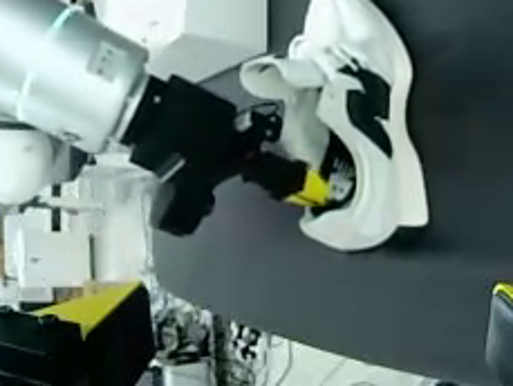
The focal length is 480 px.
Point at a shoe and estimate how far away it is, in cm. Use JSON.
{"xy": [343, 79], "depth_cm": 45.0}
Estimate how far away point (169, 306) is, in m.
2.192
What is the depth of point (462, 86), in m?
0.449
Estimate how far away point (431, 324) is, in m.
0.441
